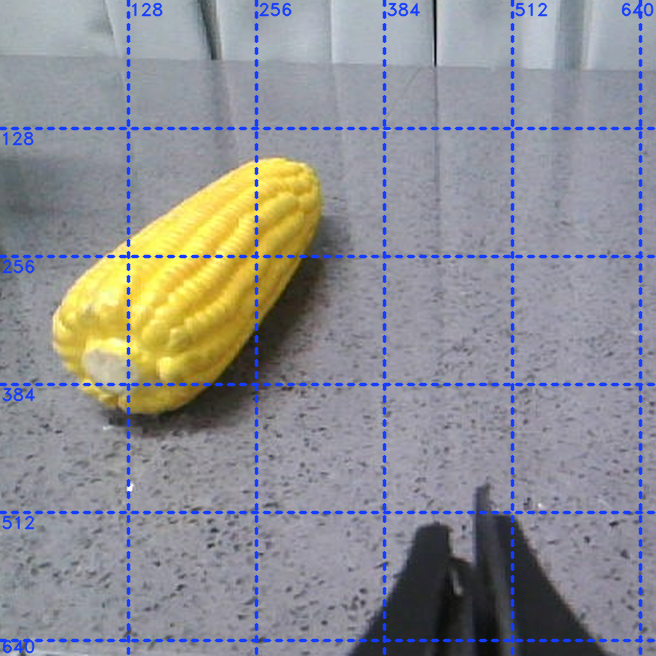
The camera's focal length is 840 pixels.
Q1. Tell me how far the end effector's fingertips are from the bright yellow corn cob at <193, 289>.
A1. about 17.4 cm

